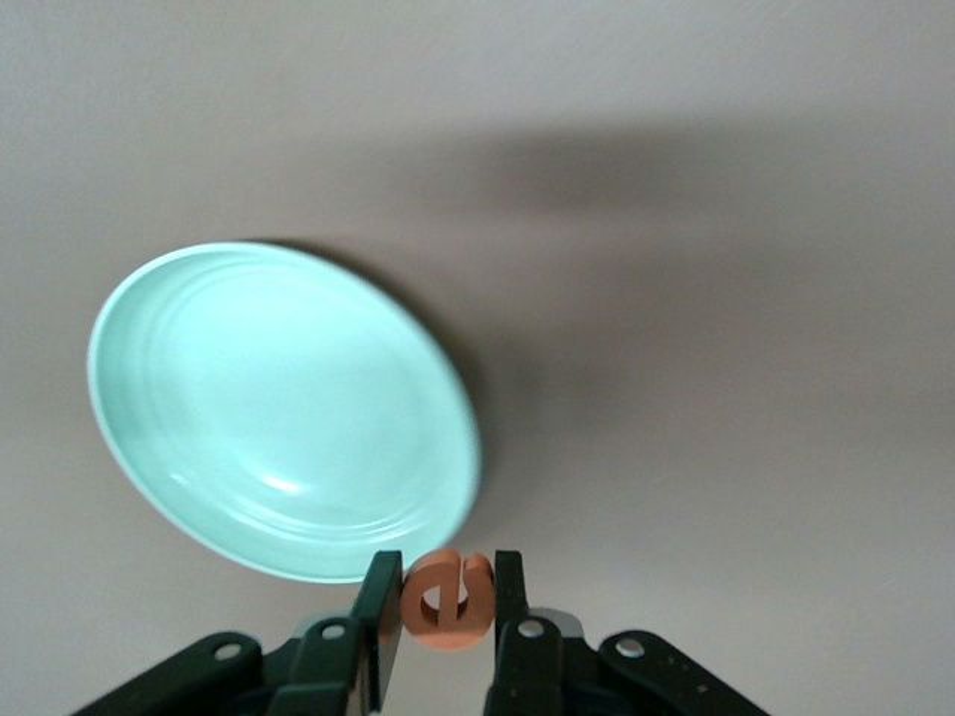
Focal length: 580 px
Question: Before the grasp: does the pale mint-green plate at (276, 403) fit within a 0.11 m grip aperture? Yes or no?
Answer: No.

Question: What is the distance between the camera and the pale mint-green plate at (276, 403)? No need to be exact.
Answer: Around 12 in.

